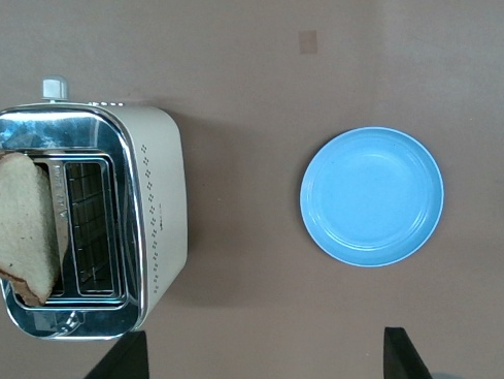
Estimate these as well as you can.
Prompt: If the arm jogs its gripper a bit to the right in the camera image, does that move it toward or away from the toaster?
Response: Away from

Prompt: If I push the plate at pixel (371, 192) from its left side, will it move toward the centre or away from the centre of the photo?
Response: Away from the centre

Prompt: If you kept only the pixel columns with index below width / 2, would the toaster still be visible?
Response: Yes

